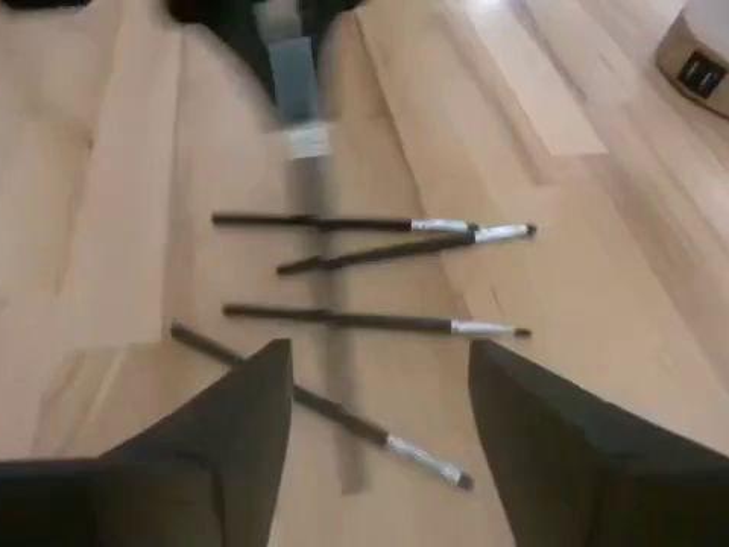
The depth of the spot at pixel 705,424 is 21.8 centimeters.
Along the camera's viewing axis, the spot at pixel 454,242 is 26.3 centimeters out.
Depth comparison of the spot at pixel 433,248 and the spot at pixel 242,110: the farther is the spot at pixel 242,110.
The estimated depth of the spot at pixel 552,432 from the camera is 7.4 centimeters.
The distance from the camera to the spot at pixel 422,415 is 20.6 centimeters.
In this image, the depth of the spot at pixel 562,371 is roughly 22.6 centimeters.
